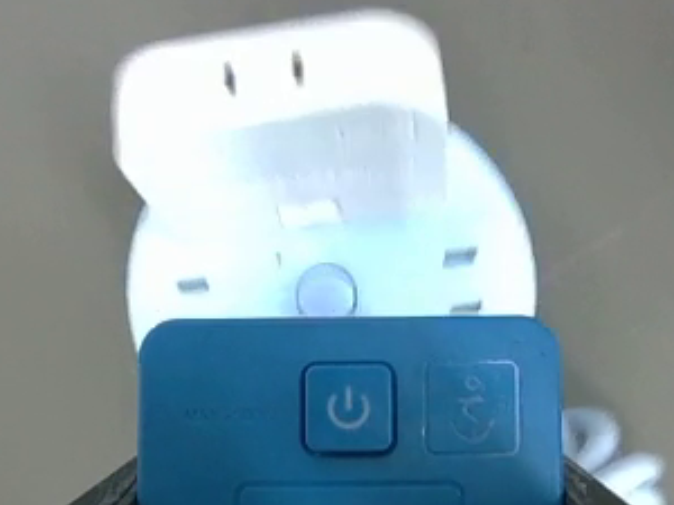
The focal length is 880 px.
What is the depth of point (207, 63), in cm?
16.0
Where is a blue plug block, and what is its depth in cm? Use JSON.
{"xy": [351, 485], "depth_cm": 11.9}
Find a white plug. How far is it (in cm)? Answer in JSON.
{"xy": [306, 122], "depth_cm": 16.6}
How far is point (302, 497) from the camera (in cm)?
11.9
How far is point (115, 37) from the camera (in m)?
0.243
